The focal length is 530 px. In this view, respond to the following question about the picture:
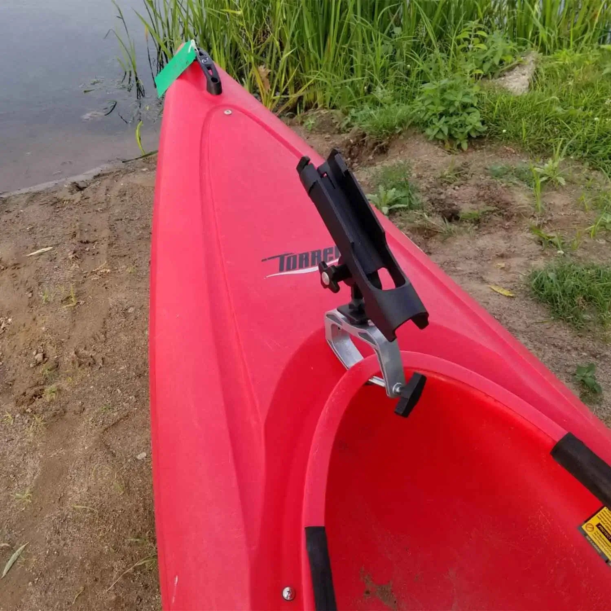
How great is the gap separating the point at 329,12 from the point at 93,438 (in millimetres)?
3046

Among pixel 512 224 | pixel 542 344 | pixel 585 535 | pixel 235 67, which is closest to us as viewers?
pixel 585 535

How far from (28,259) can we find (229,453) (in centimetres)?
198

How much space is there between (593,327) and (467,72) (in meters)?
2.01

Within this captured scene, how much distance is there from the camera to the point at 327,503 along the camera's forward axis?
118 centimetres

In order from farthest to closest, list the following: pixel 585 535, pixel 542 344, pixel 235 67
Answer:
pixel 235 67 > pixel 542 344 > pixel 585 535

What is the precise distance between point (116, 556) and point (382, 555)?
79 centimetres

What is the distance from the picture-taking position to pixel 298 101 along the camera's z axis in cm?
393

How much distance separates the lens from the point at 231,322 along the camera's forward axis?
139cm

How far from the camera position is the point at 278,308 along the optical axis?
4.64 ft

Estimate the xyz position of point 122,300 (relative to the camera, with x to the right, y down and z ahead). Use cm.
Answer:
(-81, -2, 233)

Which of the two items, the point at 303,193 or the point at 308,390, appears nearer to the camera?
the point at 308,390

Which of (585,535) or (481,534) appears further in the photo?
(481,534)

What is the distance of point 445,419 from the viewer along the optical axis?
1.18m

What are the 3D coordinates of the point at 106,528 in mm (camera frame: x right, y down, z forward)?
(-592, 665, 1568)

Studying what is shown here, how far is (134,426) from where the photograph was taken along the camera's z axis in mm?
1831

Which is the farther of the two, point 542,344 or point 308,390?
point 542,344

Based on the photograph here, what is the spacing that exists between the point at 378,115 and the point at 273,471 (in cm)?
271

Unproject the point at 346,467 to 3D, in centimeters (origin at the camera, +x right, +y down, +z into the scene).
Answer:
(9, 38, 123)

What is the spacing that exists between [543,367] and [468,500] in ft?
1.25

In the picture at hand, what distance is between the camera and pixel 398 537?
125 cm

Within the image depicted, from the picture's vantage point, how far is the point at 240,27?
3.78 meters

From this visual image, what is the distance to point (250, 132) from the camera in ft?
6.88
